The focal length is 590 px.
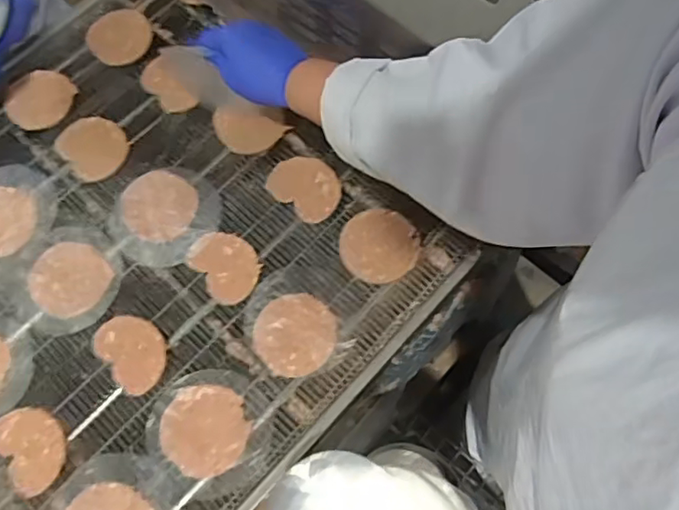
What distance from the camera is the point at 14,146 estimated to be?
0.76 meters

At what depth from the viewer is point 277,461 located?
23.12 inches

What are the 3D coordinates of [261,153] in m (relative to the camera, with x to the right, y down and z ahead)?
(-0.094, -0.123, 0.724)

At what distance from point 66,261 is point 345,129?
1.203 ft

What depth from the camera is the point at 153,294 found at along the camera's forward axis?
0.66m

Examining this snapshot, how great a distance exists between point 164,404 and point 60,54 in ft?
1.65

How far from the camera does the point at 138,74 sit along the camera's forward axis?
766 millimetres

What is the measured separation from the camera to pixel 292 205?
0.68 metres

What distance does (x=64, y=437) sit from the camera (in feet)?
2.00

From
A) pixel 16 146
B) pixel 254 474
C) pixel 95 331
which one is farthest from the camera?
pixel 16 146

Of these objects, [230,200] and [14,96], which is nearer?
[230,200]

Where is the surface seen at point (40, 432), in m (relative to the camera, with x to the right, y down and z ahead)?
(-0.296, 0.176, 0.612)

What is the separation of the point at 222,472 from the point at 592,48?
49.3 centimetres

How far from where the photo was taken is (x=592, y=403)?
0.794 ft

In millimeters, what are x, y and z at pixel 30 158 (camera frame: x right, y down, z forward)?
(-379, -119, 753)

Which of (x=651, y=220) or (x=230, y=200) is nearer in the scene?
(x=651, y=220)

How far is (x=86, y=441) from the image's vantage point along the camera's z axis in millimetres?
609

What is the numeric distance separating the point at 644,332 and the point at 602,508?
0.243 ft

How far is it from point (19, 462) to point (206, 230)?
0.957 feet

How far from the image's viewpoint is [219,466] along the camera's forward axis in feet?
1.92

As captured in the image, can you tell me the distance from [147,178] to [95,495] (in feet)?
1.13

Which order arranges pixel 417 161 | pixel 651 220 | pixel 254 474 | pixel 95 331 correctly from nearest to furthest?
pixel 651 220 < pixel 417 161 < pixel 254 474 < pixel 95 331

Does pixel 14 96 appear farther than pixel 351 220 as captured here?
Yes
